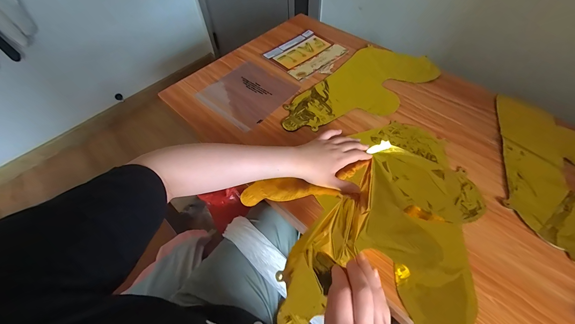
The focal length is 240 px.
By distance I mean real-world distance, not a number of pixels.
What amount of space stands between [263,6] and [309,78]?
1.200m

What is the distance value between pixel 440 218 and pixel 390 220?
4.62 inches

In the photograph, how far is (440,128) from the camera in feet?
1.726

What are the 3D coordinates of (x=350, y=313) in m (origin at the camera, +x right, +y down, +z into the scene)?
(0.068, 0.161, 0.259)

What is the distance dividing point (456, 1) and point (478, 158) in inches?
31.15

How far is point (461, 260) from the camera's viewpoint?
37.2 centimetres

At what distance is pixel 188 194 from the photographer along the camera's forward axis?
1.345ft

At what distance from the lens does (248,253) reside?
55.1cm

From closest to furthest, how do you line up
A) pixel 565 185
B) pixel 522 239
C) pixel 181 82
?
pixel 522 239 < pixel 565 185 < pixel 181 82

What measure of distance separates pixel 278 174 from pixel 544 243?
1.414 ft

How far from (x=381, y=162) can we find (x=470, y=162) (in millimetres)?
172

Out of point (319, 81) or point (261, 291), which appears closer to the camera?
point (261, 291)

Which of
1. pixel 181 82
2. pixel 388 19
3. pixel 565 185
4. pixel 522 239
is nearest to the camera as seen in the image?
pixel 522 239

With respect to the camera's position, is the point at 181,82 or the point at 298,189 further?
the point at 181,82

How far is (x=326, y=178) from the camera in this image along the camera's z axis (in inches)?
17.20

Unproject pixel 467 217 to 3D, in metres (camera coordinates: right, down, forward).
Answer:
(0.305, 0.094, 0.411)

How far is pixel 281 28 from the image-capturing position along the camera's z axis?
77.0 cm

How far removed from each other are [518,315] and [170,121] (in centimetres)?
198.9

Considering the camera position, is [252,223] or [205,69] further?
[205,69]

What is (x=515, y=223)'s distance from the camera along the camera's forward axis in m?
0.397

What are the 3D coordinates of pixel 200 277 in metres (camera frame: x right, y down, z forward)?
(-0.196, 0.259, 0.546)

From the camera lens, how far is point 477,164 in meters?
0.467

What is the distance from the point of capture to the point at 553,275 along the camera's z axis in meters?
0.356
